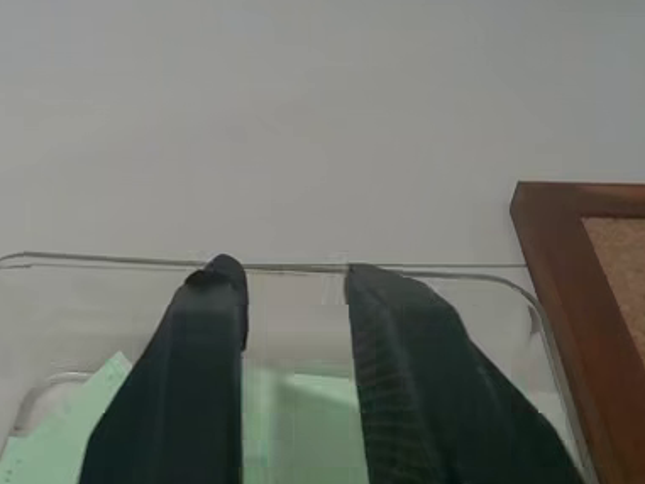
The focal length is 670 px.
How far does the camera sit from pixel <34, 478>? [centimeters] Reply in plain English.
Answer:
Pixel <34, 478> appears at a camera distance of 19 cm.
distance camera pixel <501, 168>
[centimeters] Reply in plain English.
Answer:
Along the camera's viewing axis, pixel <501, 168> is 31 cm out.
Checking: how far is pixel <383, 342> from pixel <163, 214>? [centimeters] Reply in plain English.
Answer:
Between pixel <383, 342> and pixel <163, 214>, the distance is 22 cm.
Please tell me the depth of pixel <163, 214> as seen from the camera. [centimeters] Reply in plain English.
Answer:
The z-distance from the camera to pixel <163, 214> is 28 cm.
